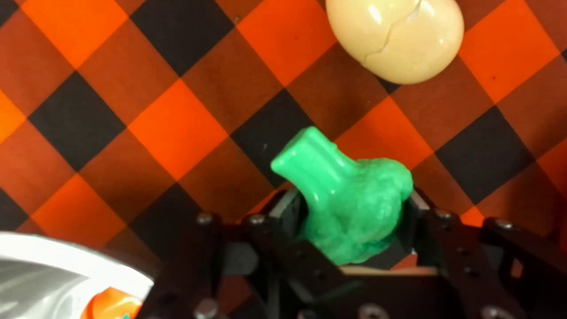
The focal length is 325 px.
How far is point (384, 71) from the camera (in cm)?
14.6
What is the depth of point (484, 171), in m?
0.184
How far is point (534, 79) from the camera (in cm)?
17.4
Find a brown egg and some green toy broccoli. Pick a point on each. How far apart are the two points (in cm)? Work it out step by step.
Brown egg: at (399, 40), depth ≈ 13.5 cm
Green toy broccoli: at (349, 199), depth ≈ 14.2 cm
Difference in the image plane ≈ 6.9 cm
Depth difference = 14.2 − 13.5 = 0.7 cm
Straight-line distance = √(difference in the image plane² + depth difference²) = √(6.9² + 0.7²) = 6.9 cm
